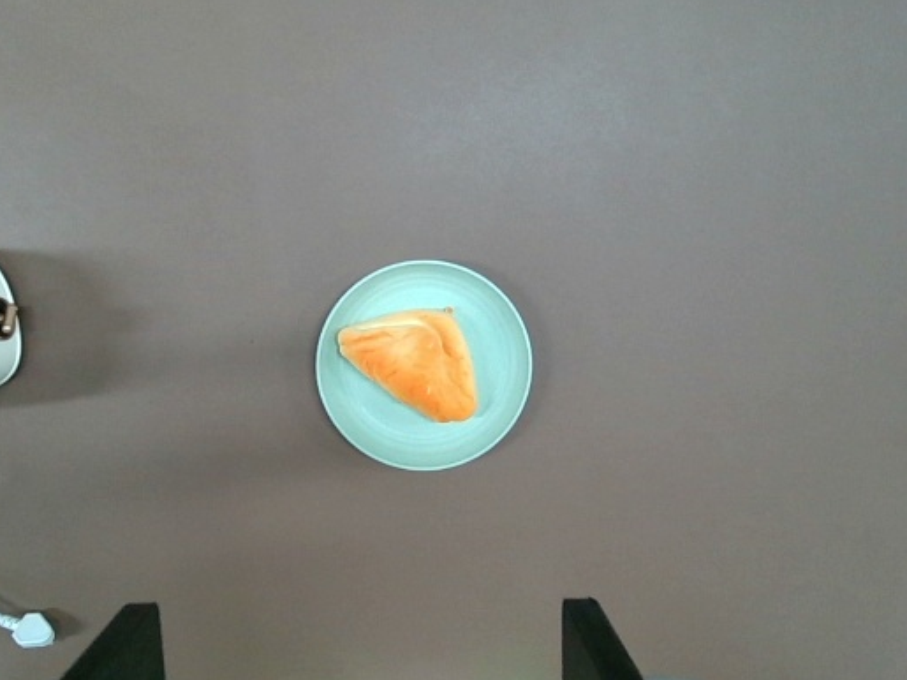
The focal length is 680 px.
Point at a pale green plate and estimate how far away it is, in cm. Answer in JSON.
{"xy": [381, 428], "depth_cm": 65.0}
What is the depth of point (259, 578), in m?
0.695
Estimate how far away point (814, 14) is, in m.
0.582
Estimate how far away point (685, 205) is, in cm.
61.5
